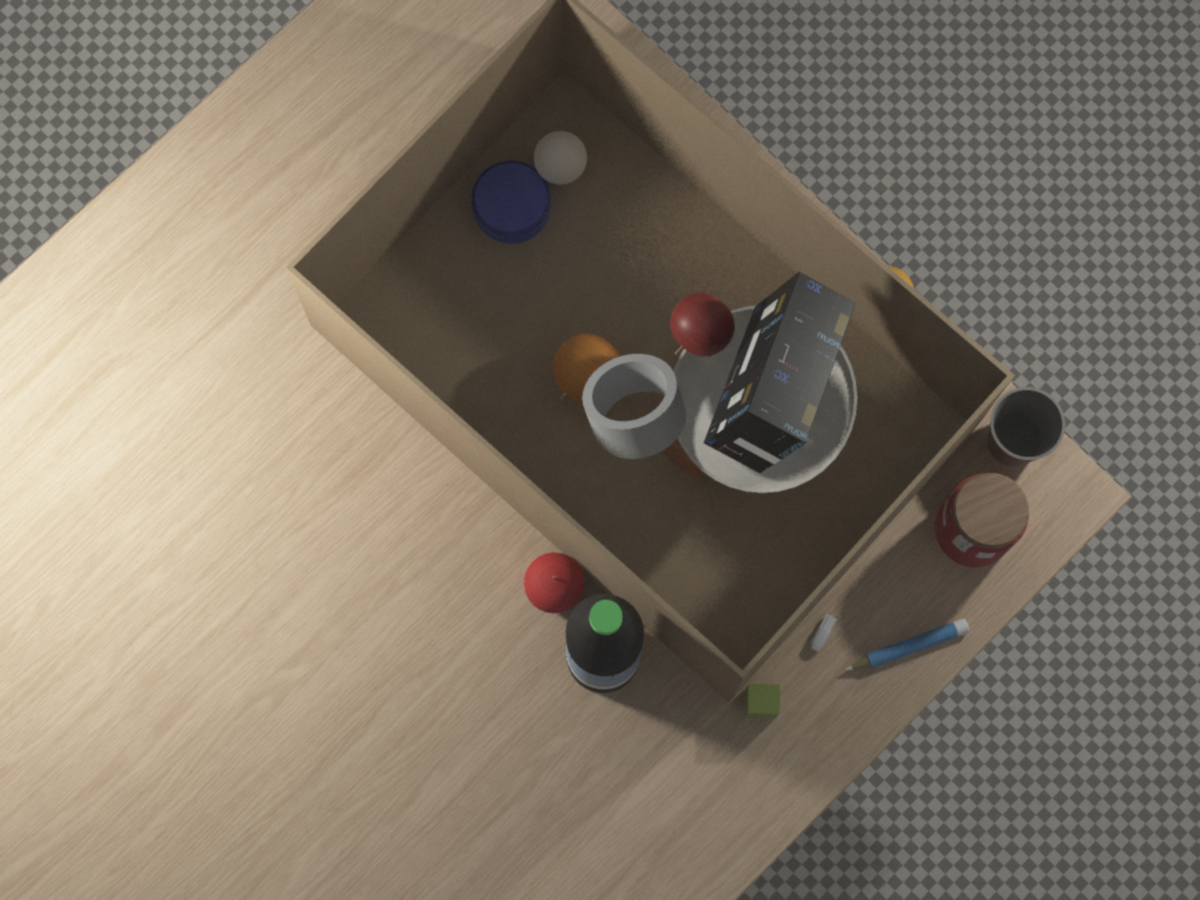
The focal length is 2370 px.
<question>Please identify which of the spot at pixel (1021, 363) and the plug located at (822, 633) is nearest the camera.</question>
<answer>plug located at (822, 633)</answer>
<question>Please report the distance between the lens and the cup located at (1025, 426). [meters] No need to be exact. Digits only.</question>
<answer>2.5</answer>
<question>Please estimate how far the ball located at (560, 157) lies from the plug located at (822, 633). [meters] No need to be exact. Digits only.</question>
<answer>0.6</answer>
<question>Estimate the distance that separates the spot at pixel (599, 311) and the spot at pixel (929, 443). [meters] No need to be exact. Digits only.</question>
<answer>0.4</answer>
